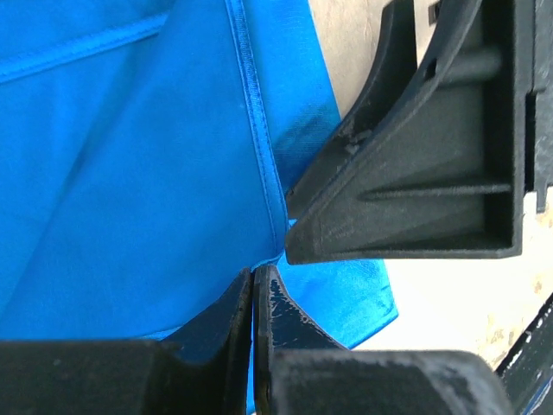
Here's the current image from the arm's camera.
Query: How far does the camera sit from the spot at (x=36, y=226)?
A) 3.4 in
B) 6.8 in
C) 13.7 in
Result: B) 6.8 in
Query: depth from camera for the spot at (x=449, y=33)
A) 2.2 in
B) 4.3 in
C) 8.8 in
D) 17.6 in
Result: B) 4.3 in
Query: Which object has the greater depth, the spot at (x=148, y=112) or the spot at (x=220, y=371)?
A) the spot at (x=148, y=112)
B) the spot at (x=220, y=371)
Result: A) the spot at (x=148, y=112)
Query: Does the camera see the spot at (x=304, y=326) at a greater distance than the spot at (x=60, y=208)?
A) No
B) Yes
Result: A) No
Query: does the spot at (x=52, y=190) sit further than 3 in away from the lens
A) No
B) Yes
Result: B) Yes
